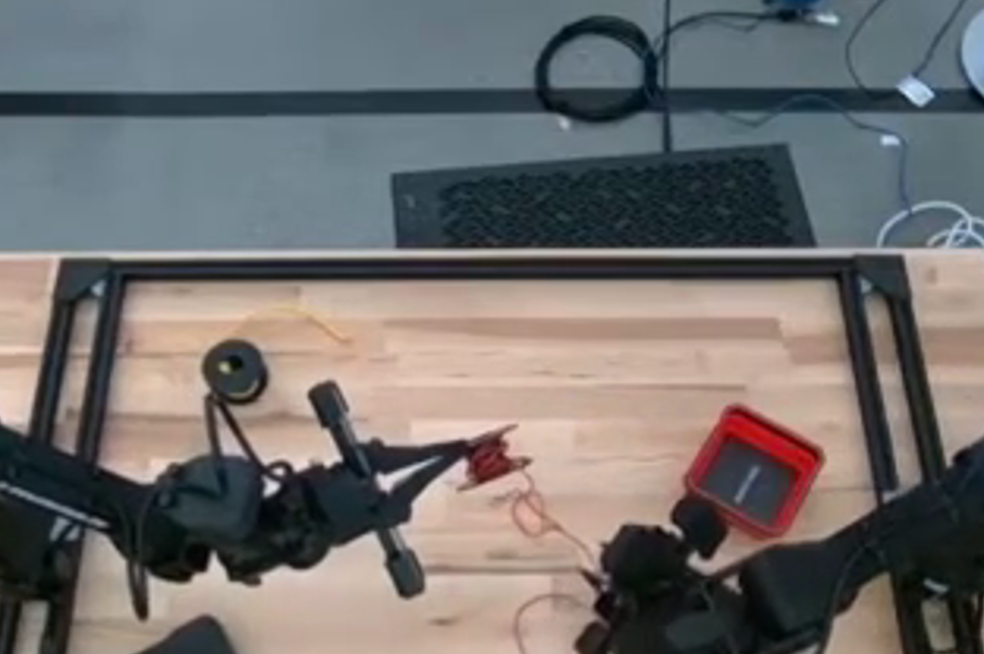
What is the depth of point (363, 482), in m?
0.786
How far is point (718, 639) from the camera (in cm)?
78.8
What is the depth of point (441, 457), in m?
0.794
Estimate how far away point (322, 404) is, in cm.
76.8
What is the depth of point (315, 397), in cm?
76.7
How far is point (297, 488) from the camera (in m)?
0.730
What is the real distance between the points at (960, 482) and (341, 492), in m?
0.430
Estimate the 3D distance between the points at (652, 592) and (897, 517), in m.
0.226
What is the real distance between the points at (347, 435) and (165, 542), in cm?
16.4
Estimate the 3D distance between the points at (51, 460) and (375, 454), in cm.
23.6
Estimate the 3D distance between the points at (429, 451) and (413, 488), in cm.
3.2
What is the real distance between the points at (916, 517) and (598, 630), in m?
0.296
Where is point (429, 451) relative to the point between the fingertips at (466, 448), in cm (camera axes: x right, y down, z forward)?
-3.0, 0.2, -1.0
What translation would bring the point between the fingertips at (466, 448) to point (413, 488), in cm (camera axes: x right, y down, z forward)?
-4.2, 3.2, -1.3
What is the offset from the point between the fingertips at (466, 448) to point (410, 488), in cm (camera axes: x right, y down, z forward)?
-4.5, 3.2, -1.4
